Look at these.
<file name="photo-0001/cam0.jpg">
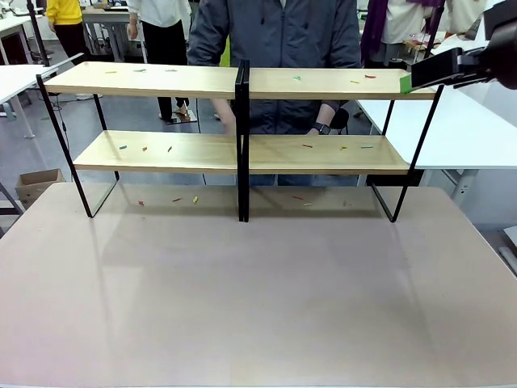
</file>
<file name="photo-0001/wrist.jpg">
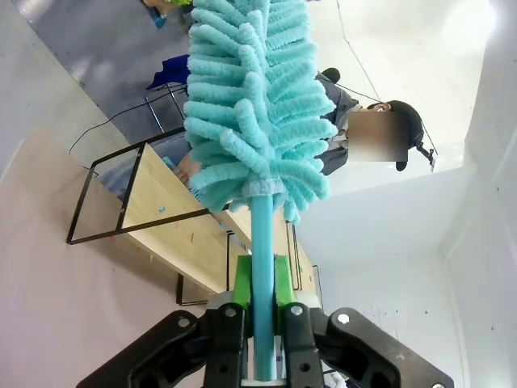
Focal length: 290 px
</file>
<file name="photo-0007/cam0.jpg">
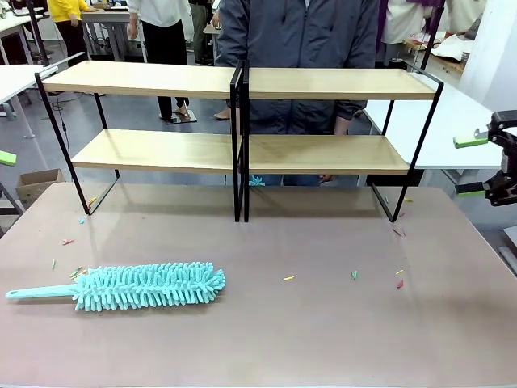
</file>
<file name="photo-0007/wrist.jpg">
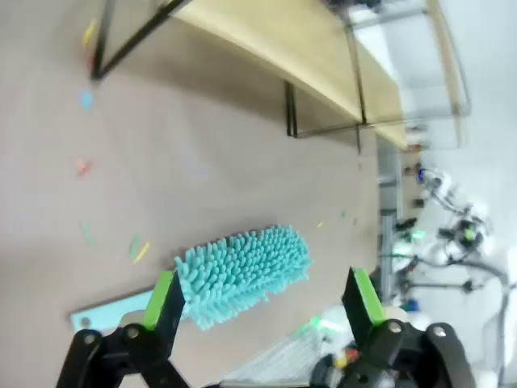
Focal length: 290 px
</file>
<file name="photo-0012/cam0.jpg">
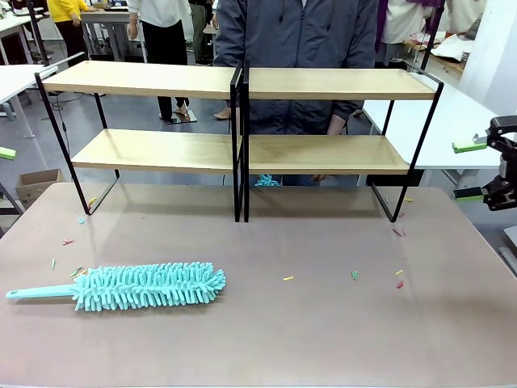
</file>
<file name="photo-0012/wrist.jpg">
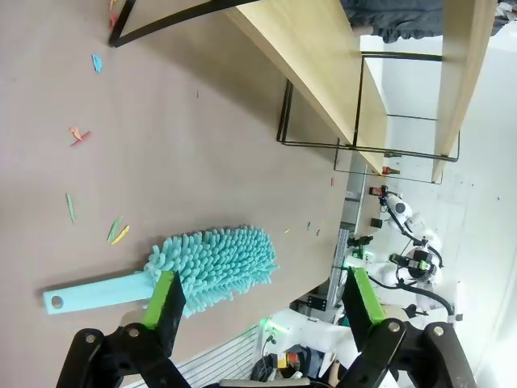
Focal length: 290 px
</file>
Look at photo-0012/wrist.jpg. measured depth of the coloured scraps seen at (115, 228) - 0.31 metres
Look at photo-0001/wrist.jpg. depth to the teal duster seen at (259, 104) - 0.12 metres
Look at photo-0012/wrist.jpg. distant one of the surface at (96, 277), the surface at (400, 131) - the surface at (400, 131)
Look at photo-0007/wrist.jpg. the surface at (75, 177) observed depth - 0.28 metres
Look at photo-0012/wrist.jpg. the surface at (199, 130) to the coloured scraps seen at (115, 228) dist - 0.18 metres
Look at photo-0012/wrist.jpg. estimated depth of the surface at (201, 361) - 0.72 metres
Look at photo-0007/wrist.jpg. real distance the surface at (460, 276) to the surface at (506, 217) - 0.84 metres
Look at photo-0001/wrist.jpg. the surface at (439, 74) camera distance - 1.88 metres
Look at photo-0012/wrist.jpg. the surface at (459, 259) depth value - 2.72 metres
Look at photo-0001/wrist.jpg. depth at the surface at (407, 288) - 3.15 metres
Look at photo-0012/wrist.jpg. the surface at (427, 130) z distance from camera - 2.85 metres
